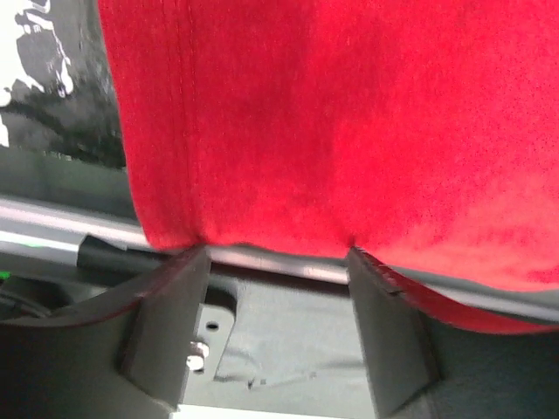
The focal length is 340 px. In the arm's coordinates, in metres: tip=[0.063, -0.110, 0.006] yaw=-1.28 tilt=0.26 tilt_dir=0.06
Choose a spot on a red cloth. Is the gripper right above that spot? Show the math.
Red cloth: at (301, 127)
Where the gripper would land: (276, 255)
Offset right in the picture ≈ 0.008 m
Offset up in the picture ≈ 0.059 m
Picture right, in the arm's axes = (cos(yaw), sin(yaw)) = (cos(-1.28), sin(-1.28)) = (0.287, -0.958)
Picture up, in the arm's axes = (-sin(yaw), cos(yaw)) = (0.958, 0.287)
Move = offset right * picture right + offset up * picture up = 0.008 * (0.287, -0.958) + 0.059 * (0.958, 0.287) = (0.059, 0.009) m
New position = tip + move = (0.063, -0.110) + (0.059, 0.009) = (0.122, -0.101) m
Distance to move = sqrt(0.059^2 + 0.009^2) = 0.060 m
Lined up (within 0.02 m)? 0.060 >= 0.02, so no
